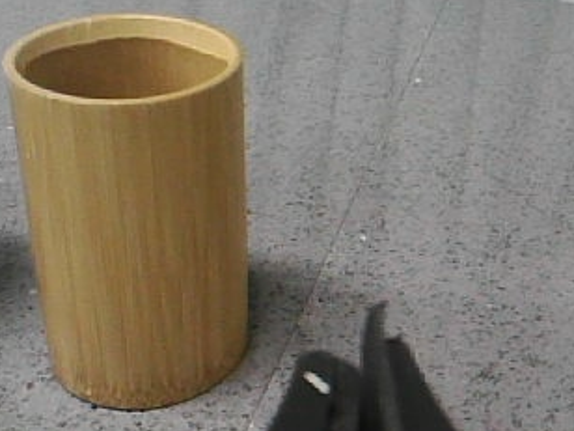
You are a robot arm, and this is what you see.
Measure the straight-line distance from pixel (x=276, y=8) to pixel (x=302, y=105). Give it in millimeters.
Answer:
About 185 mm.
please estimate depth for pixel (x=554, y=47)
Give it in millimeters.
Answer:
About 679 mm.
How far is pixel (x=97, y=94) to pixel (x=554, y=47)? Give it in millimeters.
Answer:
About 426 mm.
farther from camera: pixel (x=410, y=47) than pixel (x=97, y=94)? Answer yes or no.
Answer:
Yes.
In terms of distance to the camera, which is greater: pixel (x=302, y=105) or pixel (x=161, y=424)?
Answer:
Pixel (x=302, y=105).
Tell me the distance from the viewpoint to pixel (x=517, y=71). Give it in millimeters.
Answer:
About 638 mm.
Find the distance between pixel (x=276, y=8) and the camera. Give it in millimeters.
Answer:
About 749 mm.
